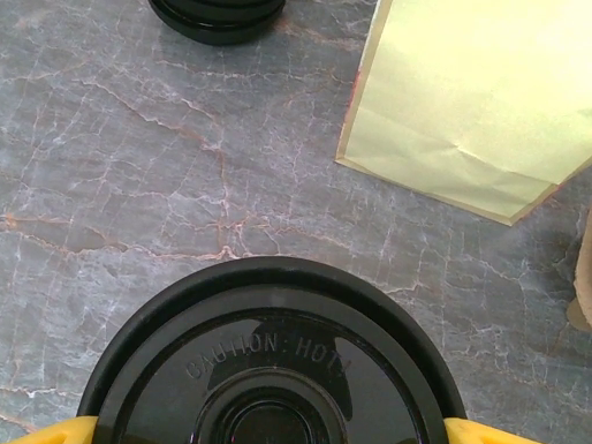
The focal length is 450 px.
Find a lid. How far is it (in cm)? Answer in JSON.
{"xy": [263, 403], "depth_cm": 8.4}
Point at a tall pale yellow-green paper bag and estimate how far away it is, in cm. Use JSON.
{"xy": [485, 100], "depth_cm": 18.2}
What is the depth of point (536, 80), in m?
0.166
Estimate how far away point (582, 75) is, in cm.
15.8
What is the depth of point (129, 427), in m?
0.083
